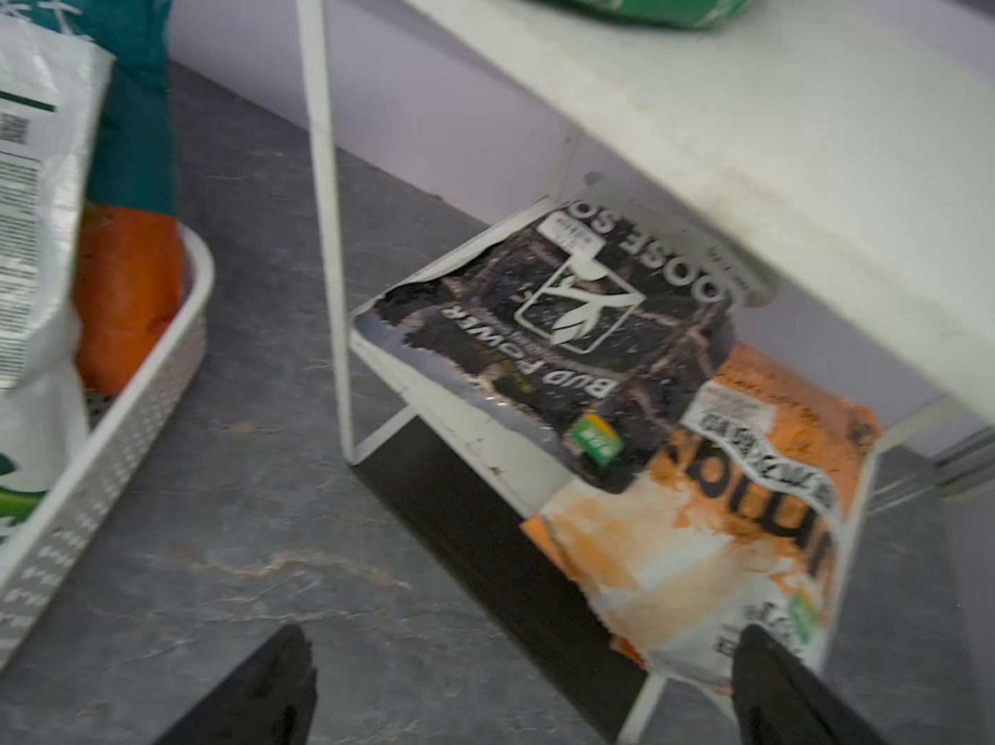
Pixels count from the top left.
From the fingertips, how far forward (along the gripper axis) is the bag near (717, 549)?
3.6 in
Is the gripper more to the left than the bag near (717, 549) is? (yes/no)
Yes
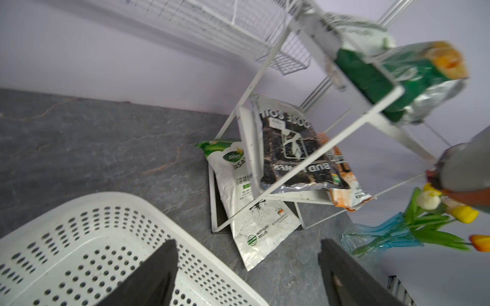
From the fingertips, how far forward (along the gripper axis) is the perforated basket near (69, 256)?
3.4 in
Is the gripper more to the left than the perforated basket near (69, 256) is? (yes/no)
No
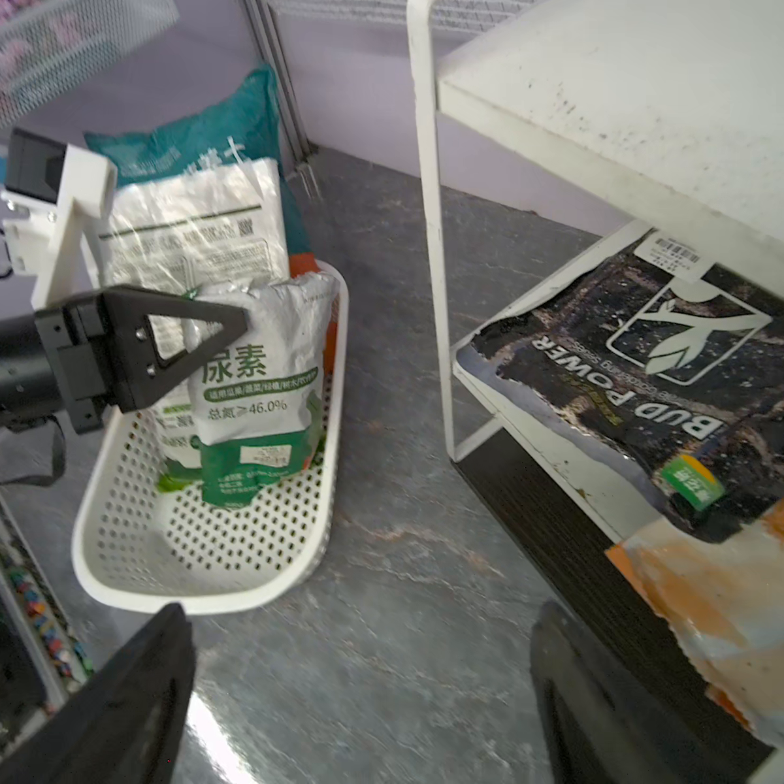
From the fingertips, how far forward (along the gripper axis) is the basket near (159, 548)?
10.8 in
Is the gripper more to the left than the basket near (159, 548) is? (yes/no)
No
